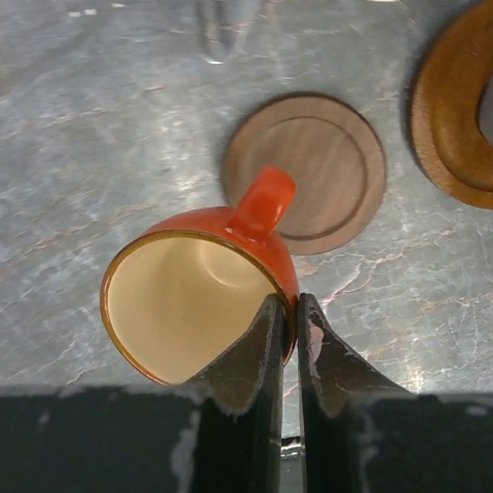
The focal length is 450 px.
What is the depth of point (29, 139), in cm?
23.2
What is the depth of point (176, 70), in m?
0.223
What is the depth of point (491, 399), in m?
0.033
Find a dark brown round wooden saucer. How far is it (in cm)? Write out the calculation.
Position in the image: (306, 136)
Edge pixels: (246, 121), (371, 219)
Apparent size = √((371 - 246)² + (219 - 121)²) = 159 px
True size ≈ 8.7 cm
Depth = focal length × true size / apparent size = 450 × 8.7 / 159 = 24.6 cm
